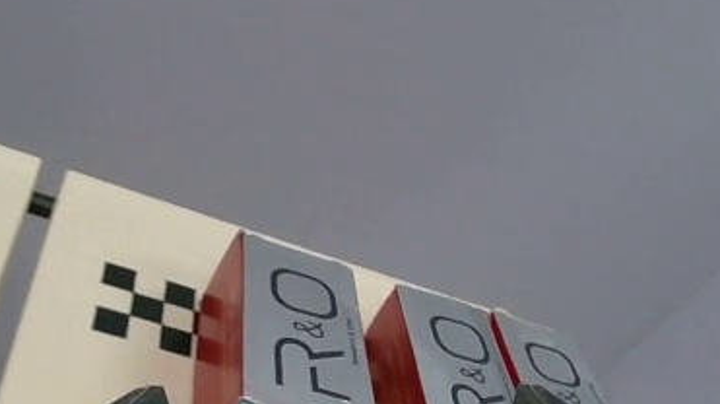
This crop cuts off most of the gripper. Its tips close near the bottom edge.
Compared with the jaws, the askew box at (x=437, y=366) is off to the right.
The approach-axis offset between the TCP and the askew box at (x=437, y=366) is 7.8 cm.
